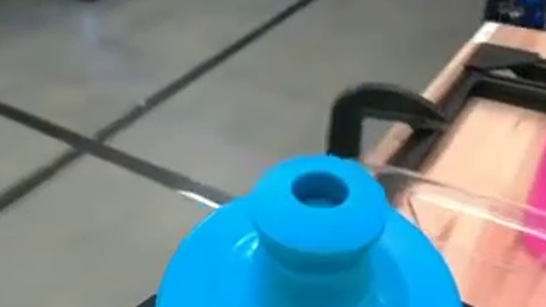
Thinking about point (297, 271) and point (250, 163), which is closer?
point (297, 271)

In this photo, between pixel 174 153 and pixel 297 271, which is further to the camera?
pixel 174 153

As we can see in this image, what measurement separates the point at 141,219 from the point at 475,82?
53.68 inches

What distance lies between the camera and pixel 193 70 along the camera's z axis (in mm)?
2610

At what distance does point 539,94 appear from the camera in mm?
554

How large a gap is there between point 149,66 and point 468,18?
5.399ft

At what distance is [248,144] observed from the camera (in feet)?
6.857

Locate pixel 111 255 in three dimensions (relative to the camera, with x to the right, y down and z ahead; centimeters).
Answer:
(-47.6, 30.1, 161.5)

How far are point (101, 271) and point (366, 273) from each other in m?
1.610

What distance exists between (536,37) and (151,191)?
1.408 metres

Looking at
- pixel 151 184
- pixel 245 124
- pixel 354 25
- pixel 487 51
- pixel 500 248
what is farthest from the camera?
pixel 354 25

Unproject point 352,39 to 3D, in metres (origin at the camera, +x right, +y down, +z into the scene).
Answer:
(0.384, -0.549, 2.843)

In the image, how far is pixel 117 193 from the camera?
1.865 metres

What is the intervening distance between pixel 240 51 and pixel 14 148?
1.150m

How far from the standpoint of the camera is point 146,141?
213.0cm

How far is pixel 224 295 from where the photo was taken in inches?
3.15

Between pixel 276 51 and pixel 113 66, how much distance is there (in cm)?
77.2

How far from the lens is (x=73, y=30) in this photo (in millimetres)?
3057

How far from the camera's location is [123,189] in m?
1.882

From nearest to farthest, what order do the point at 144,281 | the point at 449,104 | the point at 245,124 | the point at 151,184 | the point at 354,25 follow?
the point at 449,104 < the point at 144,281 < the point at 151,184 < the point at 245,124 < the point at 354,25

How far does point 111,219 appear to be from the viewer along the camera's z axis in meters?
1.760

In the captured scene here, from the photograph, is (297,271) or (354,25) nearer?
(297,271)

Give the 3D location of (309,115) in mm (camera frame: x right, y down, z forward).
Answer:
(140, -145, 2259)
